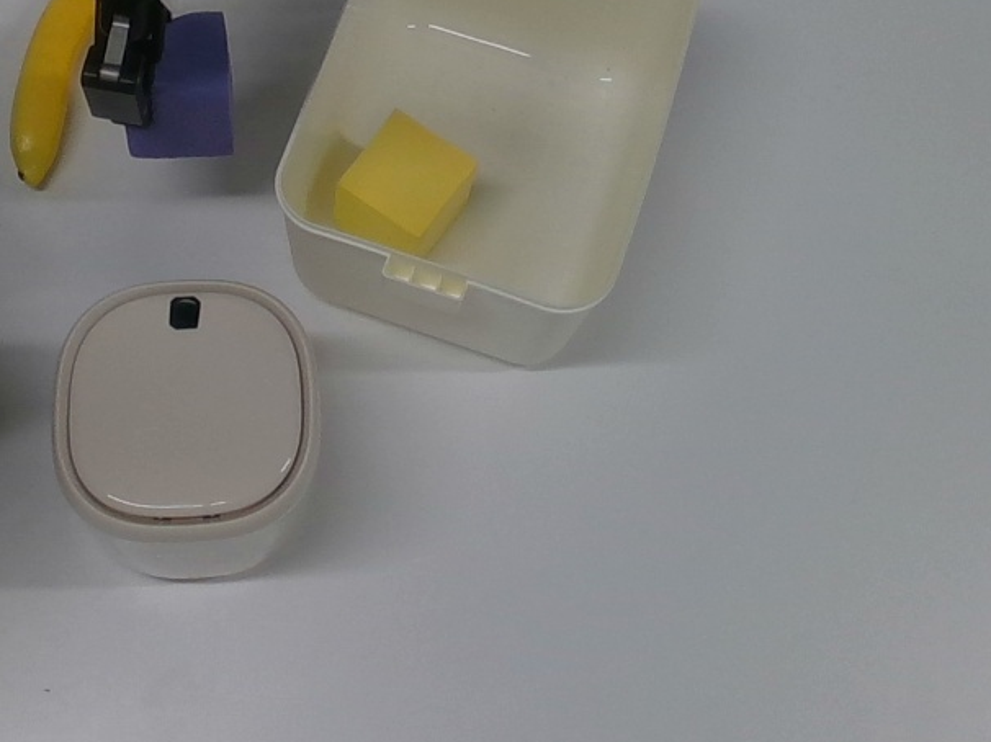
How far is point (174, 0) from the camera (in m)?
0.612
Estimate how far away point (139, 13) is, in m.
0.707
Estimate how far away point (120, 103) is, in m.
0.730
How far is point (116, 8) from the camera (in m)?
0.700
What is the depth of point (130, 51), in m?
0.751
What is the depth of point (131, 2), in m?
0.694
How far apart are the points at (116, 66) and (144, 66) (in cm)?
4.6
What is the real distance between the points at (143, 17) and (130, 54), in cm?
4.4
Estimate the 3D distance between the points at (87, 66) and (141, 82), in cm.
5.5
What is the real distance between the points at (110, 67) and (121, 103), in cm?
2.7
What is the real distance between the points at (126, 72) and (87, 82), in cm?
1.9
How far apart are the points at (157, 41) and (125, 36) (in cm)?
3.2
